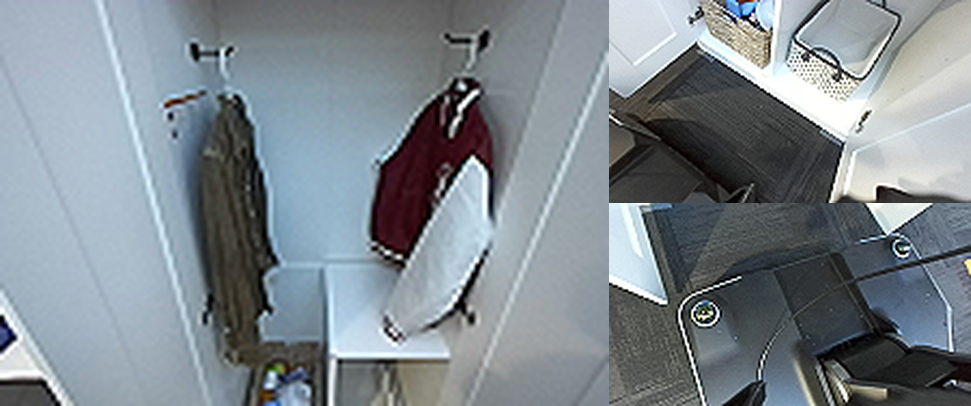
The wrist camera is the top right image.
Prompt: Measure the straight-line distance from the dark carpet located at [743, 135] to pixel [745, 115]. Measure in mm. A rough figure will do. Return JSON.
Response: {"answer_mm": 86}

Prompt: Depth to the dark carpet located at [743, 135], please. Measure in mm. A rough figure will do. Return JSON.
Response: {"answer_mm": 787}

Prompt: Could you work out the distance between pixel [791, 182] and pixel [810, 67], in mm? A rough figure will do. Return JSON.
Response: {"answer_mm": 453}

Prompt: depth from camera for the wicker basket located at [734, 33]
Measure in mm. A rough figure will do. Return JSON.
Response: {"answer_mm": 723}

Prompt: Is pixel [810, 67] more remote from the camera than pixel [825, 44]? Return JSON.
Response: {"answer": false}

Prompt: Is pixel [761, 46] farther from the camera than pixel [745, 115], or is it the other way around? Return JSON.
Response: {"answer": "pixel [745, 115]"}

